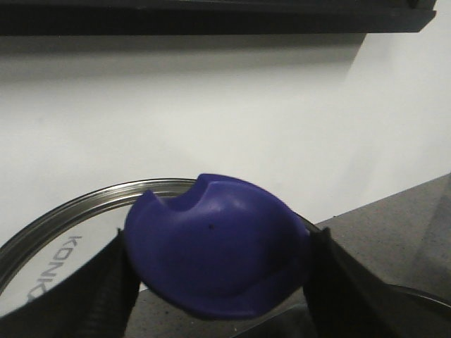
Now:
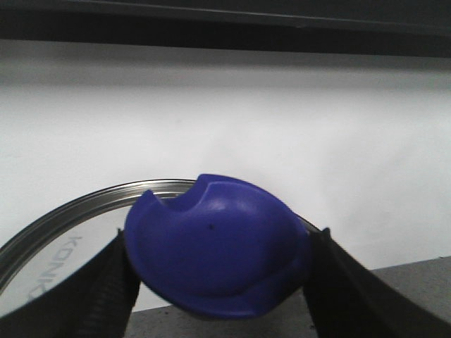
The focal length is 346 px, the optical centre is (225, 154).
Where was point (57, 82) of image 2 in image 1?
out of view
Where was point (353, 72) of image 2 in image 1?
[226, 52]
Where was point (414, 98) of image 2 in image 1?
[287, 74]
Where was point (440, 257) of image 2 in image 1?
[332, 215]
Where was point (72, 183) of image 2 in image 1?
out of view
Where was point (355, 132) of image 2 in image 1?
[238, 111]
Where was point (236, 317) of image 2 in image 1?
on the gripper
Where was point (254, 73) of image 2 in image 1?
[123, 59]
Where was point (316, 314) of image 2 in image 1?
on the gripper
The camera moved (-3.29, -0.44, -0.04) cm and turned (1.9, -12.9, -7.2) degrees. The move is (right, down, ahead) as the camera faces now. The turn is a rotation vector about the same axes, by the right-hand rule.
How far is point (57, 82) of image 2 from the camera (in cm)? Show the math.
Same point in image 1: out of view, so can't triangulate
Depth ≈ 25.5 cm
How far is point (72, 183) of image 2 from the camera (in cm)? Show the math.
Same point in image 1: out of view, so can't triangulate
Depth ≈ 29.2 cm
